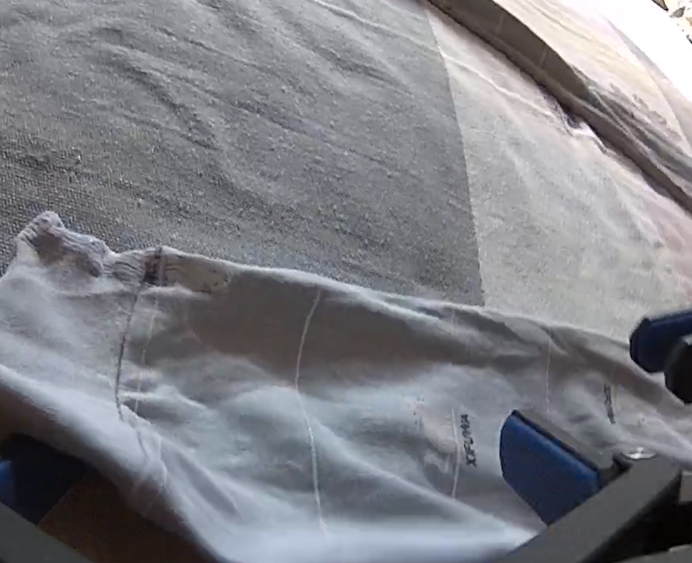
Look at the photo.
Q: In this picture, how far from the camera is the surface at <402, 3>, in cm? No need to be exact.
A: Roughly 42 centimetres.
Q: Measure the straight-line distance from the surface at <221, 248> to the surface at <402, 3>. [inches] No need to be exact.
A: 11 inches
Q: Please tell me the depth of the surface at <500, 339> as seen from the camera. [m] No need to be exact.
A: The camera is 0.24 metres from the surface at <500, 339>.
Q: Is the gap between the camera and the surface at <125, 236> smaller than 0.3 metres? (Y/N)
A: Y
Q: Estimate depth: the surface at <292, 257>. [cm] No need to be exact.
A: It's about 22 centimetres away.
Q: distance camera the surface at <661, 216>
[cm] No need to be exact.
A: Looks like 42 centimetres.
